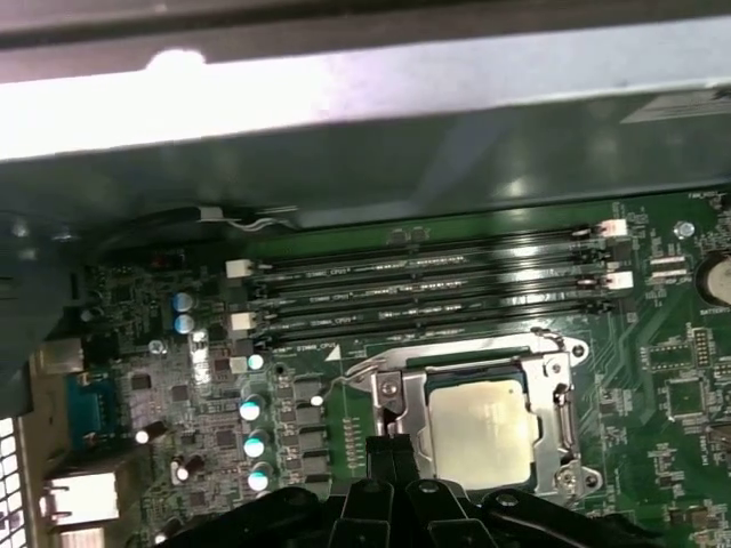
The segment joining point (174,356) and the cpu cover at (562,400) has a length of 6.4 inches.
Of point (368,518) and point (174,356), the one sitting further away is point (174,356).
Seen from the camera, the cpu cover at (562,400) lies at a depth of 7.3 inches.
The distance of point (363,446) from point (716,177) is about 7.1 inches.
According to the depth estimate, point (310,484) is 7.3 inches from the camera.
